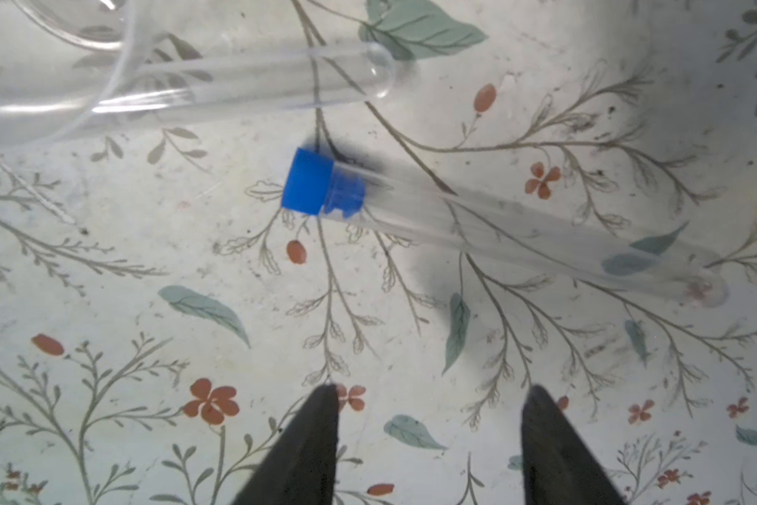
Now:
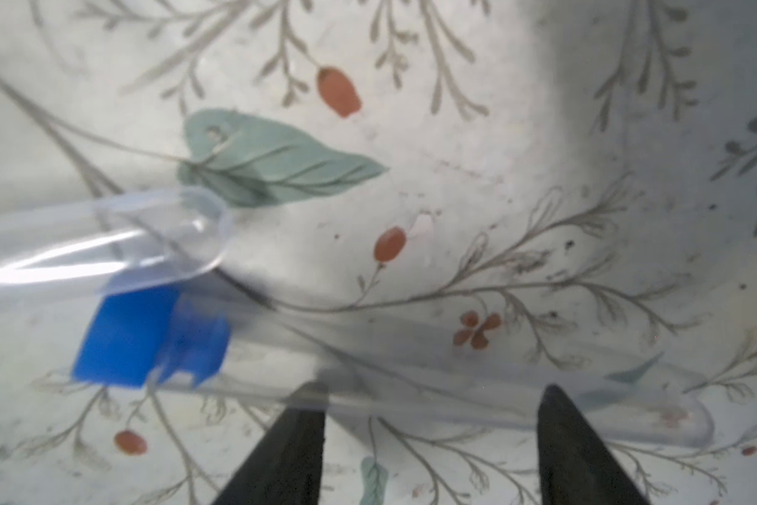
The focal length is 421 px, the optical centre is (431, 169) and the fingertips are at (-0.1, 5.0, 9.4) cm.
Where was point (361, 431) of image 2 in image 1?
[453, 266]
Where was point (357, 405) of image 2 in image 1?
[452, 241]
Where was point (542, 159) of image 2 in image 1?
[592, 36]
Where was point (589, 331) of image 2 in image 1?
[627, 192]
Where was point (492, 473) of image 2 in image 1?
[550, 328]
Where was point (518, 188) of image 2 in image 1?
[575, 58]
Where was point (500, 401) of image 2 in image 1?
[558, 254]
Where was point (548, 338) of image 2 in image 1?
[596, 194]
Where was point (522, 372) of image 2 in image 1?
[575, 228]
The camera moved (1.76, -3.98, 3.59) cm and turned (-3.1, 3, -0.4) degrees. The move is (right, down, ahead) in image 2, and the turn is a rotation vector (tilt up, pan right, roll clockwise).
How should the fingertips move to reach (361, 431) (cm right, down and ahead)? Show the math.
Match in image 1: (453, 266)
Lens distortion: small
Corrected for the turn = (453, 266) rotated by (3.1, -3, 0.4) degrees = (430, 242)
Shift in y = 242 - 431 = -189 px
Pixels from centre = 242 - 169 = 73 px
Depth = (focal length * move down - pixels from centre * move ahead) / shift = (421 * (-3.98) - 73 * 3.59) / (-189) = (-1675.58 - 262.07) / (-189) = -1937.65 / (-189) = 10.3 cm
Right of the camera ≈ -1.7 cm
Down from the camera ≈ 6.0 cm
Offset = (right, down, depth) - fingertips = (-1.7, 6.0, 10.3) - (-0.1, 5.0, 9.4) = (-1.6, 1.0, 0.9) cm
Between the fingers? maybe
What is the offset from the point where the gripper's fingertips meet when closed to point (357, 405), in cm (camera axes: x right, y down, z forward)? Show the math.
Match in image 1: (452, 241)
Lens distortion: small
Corrected for the turn = (452, 241) rotated by (3.1, -3, 0.4) degrees = (429, 218)
Shift in y = 218 - 405 = -187 px
Pixels from centre = 218 - 169 = 49 px
Depth = (focal length * move down - pixels from centre * move ahead) / shift = (421 * (-3.98) - 49 * 3.59) / (-187) = (-1675.58 - 175.91) / (-187) = -1851.49 / (-187) = 9.9 cm
Right of the camera ≈ -1.7 cm
Down from the camera ≈ 5.2 cm
Offset = (right, down, depth) - fingertips = (-1.7, 5.2, 9.9) - (-0.1, 5.0, 9.4) = (-1.6, 0.2, 0.5) cm
Between the fingers? yes
